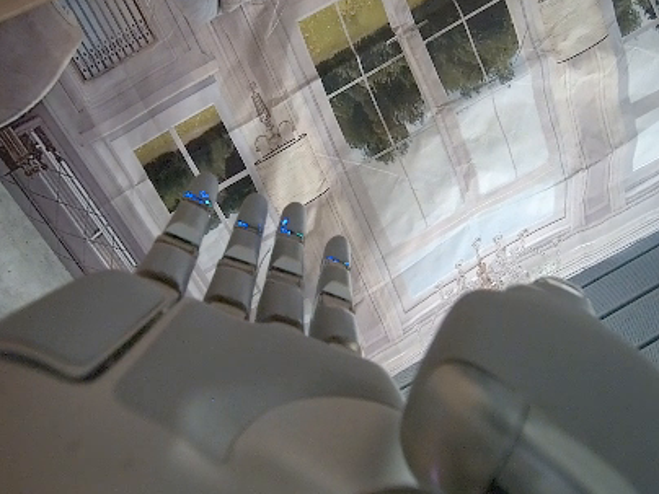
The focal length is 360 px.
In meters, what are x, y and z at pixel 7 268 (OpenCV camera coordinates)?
(-0.593, 0.036, 0.620)

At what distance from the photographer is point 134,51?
1.902 feet

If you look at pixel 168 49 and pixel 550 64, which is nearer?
pixel 168 49

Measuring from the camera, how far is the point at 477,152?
69.9 cm

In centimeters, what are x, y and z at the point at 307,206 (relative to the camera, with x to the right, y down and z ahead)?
(-4.6, -7.5, 71.1)

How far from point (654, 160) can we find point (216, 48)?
3.003 ft

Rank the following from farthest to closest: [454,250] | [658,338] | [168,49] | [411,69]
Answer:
[658,338], [454,250], [411,69], [168,49]

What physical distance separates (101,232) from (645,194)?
3.715 ft

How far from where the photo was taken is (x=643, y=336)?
1.579 m

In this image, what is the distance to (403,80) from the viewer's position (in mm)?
670

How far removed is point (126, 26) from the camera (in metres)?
0.568

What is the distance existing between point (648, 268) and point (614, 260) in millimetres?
144

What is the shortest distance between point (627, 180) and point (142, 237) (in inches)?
39.57

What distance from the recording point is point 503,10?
2.177ft

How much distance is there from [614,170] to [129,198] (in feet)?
3.186

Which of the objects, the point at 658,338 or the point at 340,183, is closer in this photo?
the point at 340,183

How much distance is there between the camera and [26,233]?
2.085 ft

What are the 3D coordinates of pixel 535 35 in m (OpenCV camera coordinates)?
(0.366, -0.352, 0.679)

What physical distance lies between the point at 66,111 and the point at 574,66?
2.977 feet

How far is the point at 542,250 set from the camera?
85.1 centimetres

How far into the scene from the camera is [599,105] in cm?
74.3

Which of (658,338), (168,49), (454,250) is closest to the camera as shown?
(168,49)

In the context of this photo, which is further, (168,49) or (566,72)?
(566,72)
